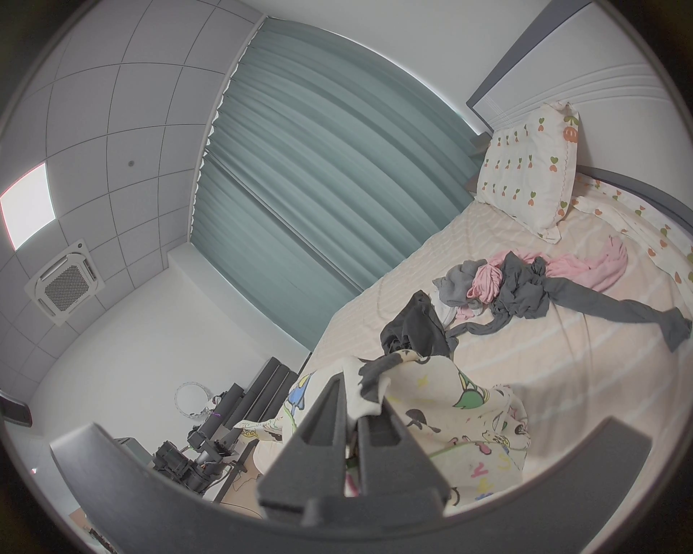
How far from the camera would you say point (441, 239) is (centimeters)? The depth is 101.1 centimeters.
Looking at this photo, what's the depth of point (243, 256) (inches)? Looks like 90.8 inches.
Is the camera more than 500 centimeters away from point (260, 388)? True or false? false
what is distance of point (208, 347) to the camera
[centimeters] The depth is 230.2 centimeters.
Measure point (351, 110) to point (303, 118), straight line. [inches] Roughly 16.3 inches in a straight line.
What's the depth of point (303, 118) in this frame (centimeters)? Approximately 124.4 centimeters.
